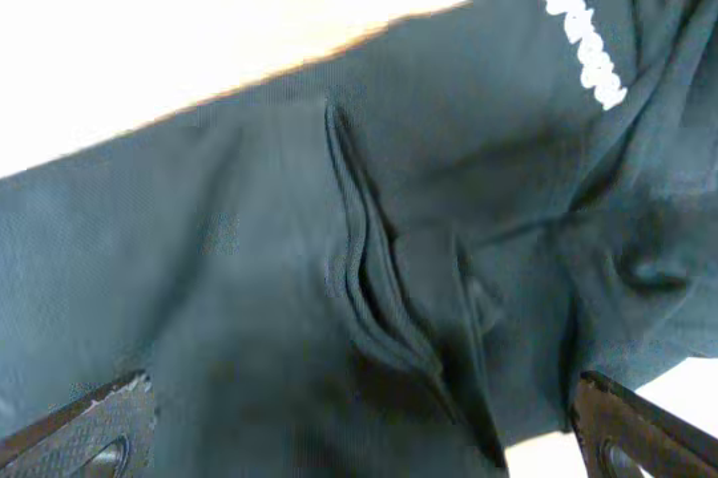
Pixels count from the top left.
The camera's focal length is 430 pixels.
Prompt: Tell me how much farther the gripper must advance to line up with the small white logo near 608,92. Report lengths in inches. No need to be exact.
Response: 5 inches along the approach axis.

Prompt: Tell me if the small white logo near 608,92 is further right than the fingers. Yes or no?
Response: yes

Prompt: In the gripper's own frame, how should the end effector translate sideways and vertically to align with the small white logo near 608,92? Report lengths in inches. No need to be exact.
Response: Shift 4 inches to the right and 2 inches up.

